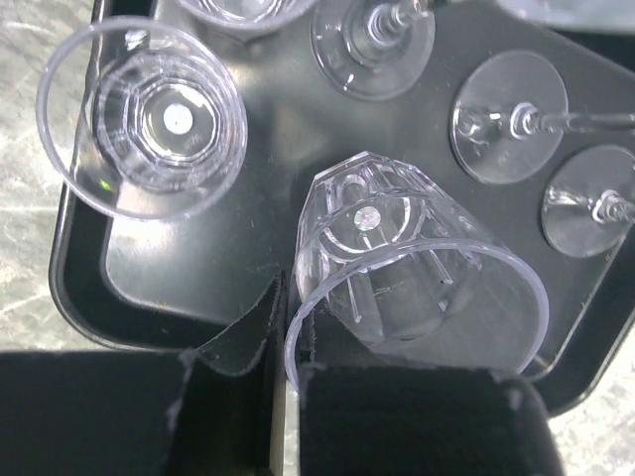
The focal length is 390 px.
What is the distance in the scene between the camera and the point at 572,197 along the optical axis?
0.794ft

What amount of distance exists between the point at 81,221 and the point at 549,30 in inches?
10.28

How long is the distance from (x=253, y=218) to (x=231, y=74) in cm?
7.3

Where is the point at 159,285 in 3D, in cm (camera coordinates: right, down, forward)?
(-8.7, 2.5, 21.4)

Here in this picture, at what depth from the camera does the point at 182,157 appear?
0.630 feet

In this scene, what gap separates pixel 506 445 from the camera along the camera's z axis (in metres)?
0.029

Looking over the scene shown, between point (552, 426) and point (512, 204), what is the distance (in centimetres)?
19.9

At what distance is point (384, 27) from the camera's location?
0.574 feet

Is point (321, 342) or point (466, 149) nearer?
point (321, 342)

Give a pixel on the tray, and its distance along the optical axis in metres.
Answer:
(258, 169), 0.205 metres

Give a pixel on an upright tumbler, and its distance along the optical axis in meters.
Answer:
(141, 117), 0.184 meters

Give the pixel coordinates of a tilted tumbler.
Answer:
(397,248)

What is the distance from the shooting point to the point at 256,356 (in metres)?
0.075

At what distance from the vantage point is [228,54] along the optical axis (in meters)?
0.186

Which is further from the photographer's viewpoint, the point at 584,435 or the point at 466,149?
the point at 584,435

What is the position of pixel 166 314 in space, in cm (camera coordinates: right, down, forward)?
(-8.4, 4.2, 21.8)

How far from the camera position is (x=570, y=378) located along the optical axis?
277 mm

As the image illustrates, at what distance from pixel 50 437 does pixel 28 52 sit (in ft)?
0.671

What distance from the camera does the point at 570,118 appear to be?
17.9 centimetres

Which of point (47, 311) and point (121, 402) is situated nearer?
point (121, 402)
